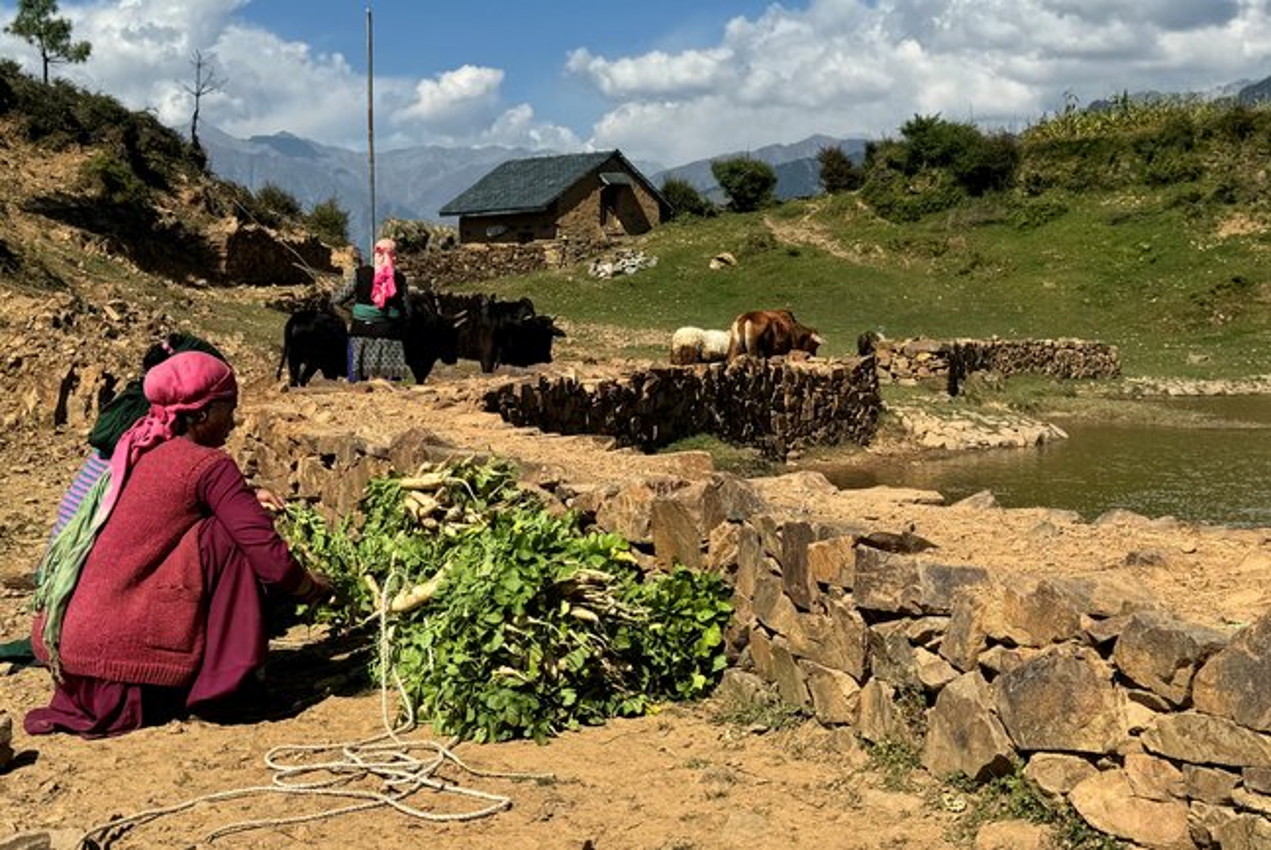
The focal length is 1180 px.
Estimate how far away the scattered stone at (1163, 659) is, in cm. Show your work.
Edges: (1115, 640), (1192, 690)
Physical size ≈ 24.4 cm
Size in pixels = √((1192 - 1115)² + (690 - 640)²) = 92 px
Depth = focal length · physical size / size in pixels = 1180 · 24.4 / 92 = 313.0 cm
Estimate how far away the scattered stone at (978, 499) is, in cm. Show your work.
Edges: (952, 506), (990, 491)
Physical size ≈ 18.3 cm
Size in pixels = √((990 - 952)² + (506 - 491)²) = 41 px
Depth = focal length · physical size / size in pixels = 1180 · 18.3 / 41 = 526.7 cm
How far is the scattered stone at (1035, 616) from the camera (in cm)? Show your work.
Edges: (989, 612), (1081, 612)
Physical size ≈ 27.5 cm
Size in pixels = 1081 - 989 = 92 px
Depth = focal length · physical size / size in pixels = 1180 · 27.5 / 92 = 352.7 cm
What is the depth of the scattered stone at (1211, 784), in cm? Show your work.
Edges: (1182, 771), (1240, 780)
Physical size ≈ 15.1 cm
Size in pixels = √((1240 - 1182)² + (780 - 771)²) = 59 px
Depth = focal length · physical size / size in pixels = 1180 · 15.1 / 59 = 302.0 cm
